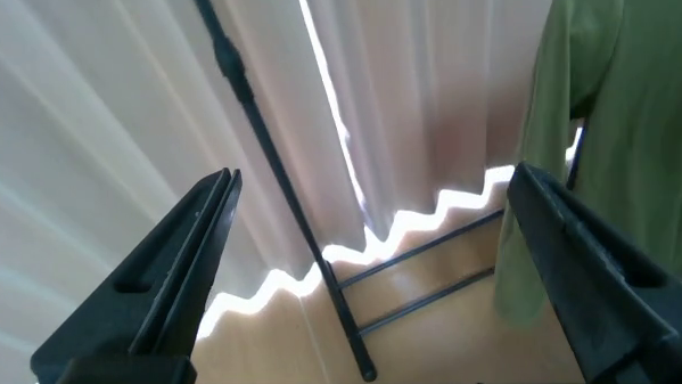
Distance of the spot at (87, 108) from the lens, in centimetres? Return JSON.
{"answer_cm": 62.0}
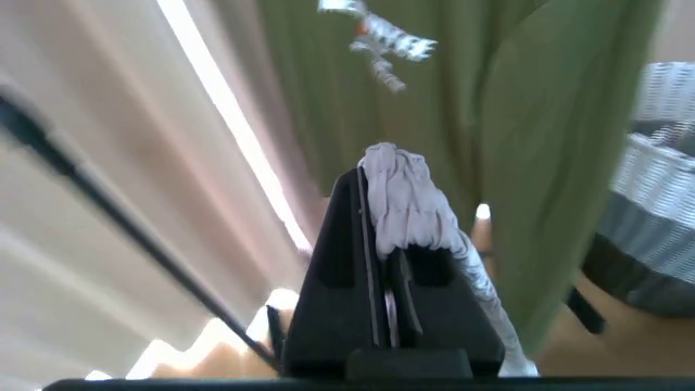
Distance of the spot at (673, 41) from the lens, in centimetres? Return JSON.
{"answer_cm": 73.8}
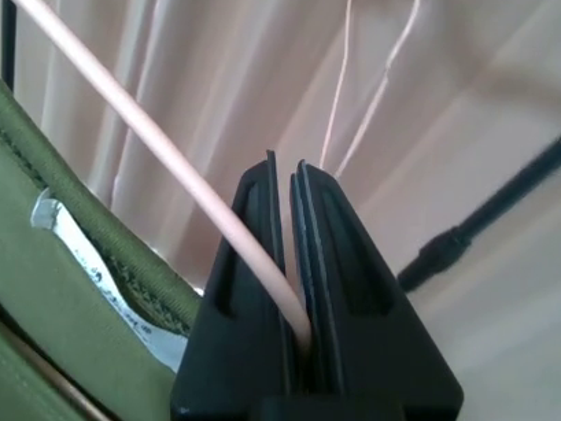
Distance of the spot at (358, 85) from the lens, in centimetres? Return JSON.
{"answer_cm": 62.1}
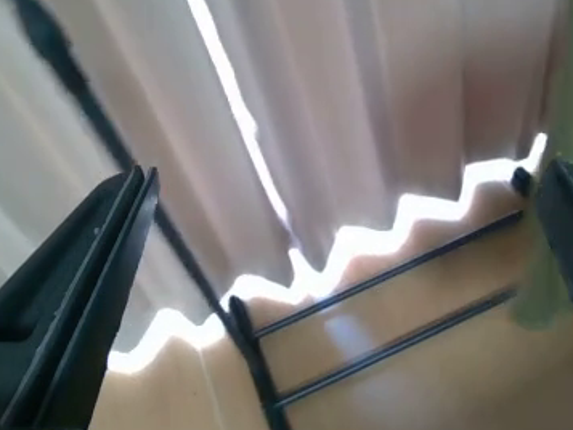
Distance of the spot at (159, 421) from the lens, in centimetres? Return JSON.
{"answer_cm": 104.5}
